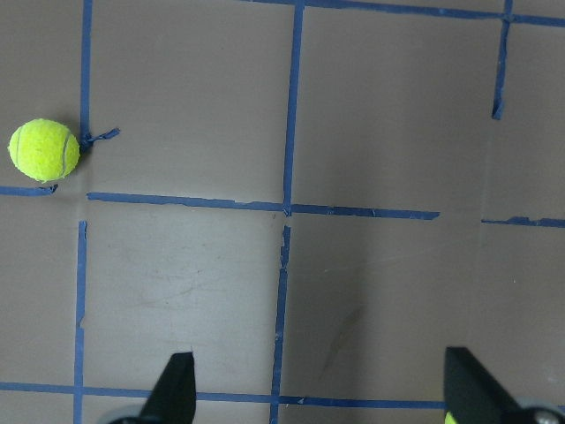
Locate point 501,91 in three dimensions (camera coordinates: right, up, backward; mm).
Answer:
(256, 142, -485)

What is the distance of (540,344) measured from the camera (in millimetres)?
512

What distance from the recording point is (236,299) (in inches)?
19.51

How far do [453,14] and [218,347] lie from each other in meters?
0.484

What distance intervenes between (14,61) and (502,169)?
0.585m

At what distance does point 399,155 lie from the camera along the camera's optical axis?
487 mm

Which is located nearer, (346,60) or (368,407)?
(346,60)

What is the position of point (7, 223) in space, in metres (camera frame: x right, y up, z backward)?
(-0.328, -0.015, -0.479)

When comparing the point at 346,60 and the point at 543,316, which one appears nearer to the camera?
the point at 346,60

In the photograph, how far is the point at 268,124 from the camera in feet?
1.572

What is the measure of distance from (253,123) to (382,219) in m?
0.192

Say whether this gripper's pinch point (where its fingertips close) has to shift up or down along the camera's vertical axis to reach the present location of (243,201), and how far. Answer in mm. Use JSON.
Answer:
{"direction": "up", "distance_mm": 70}

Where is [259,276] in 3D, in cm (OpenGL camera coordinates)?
(-3.2, -7.8, -49.4)

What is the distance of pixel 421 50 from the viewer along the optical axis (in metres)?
0.478

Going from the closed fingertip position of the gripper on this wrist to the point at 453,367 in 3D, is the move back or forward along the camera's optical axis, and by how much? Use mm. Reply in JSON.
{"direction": "back", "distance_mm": 23}

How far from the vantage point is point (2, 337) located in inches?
19.30

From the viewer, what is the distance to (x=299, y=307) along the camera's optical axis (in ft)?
1.636

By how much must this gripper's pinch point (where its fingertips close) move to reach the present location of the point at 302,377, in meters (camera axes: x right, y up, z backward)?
(0.008, -0.148, -0.346)

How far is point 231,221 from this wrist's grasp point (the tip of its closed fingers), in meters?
0.339

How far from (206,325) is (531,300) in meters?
0.403

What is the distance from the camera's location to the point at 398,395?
0.512 metres

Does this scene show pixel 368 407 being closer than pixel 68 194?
No

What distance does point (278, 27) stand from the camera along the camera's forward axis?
1.543ft

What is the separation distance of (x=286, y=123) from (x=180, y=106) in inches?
4.90

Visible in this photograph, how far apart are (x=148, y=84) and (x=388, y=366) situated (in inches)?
17.54
